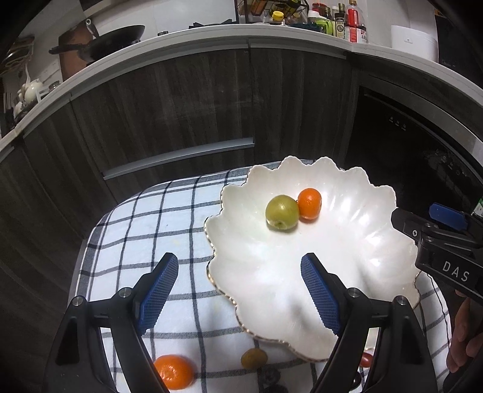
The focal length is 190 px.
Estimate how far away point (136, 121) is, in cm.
46.8
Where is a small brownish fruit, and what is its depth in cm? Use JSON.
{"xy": [254, 358], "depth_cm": 13.6}
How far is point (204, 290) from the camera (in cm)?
21.4
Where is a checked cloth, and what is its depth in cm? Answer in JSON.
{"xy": [145, 236], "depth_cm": 27.6}
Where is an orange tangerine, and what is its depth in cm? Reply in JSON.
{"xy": [309, 203], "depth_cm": 25.0}
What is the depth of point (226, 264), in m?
0.194
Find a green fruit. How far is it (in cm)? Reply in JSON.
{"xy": [282, 212], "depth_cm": 24.4}
